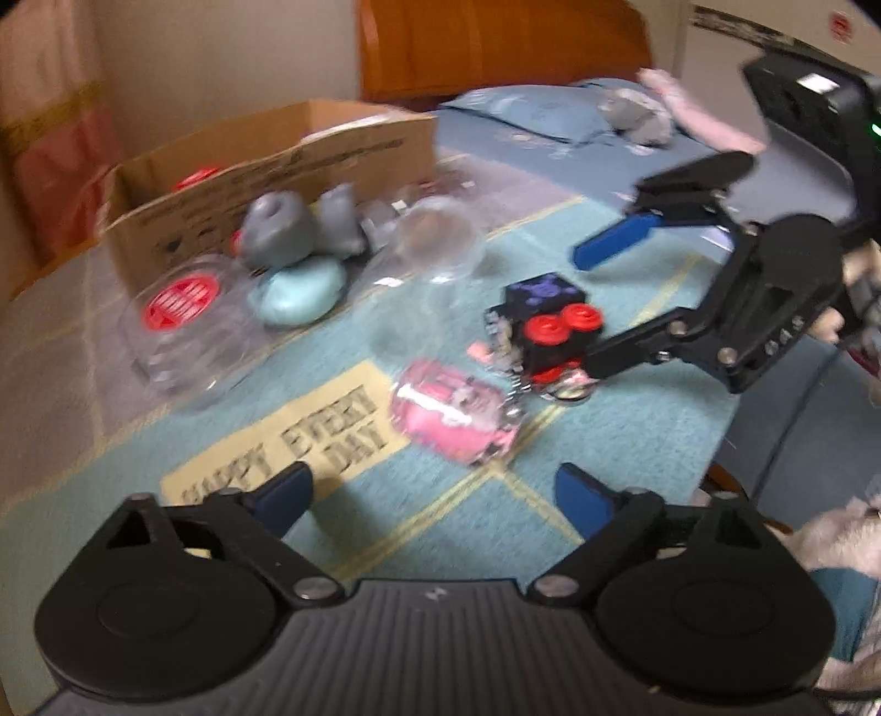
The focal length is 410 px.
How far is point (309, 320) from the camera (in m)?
0.216
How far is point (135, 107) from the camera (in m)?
0.649
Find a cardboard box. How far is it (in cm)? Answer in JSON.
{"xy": [264, 180], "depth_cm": 22.0}
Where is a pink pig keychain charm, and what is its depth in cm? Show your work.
Location: (455, 410)
Opposite edges: (394, 387), (513, 441)
Apparent size = sqrt((513 - 394)**2 + (441 - 387)**2) = 131 px
Physical size ~ 5.1 cm
Depth = focal length * physical size / apparent size = 410 * 5.1 / 131 = 16.0 cm
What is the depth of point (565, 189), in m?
0.369
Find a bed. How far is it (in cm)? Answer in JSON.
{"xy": [550, 126], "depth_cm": 85.5}
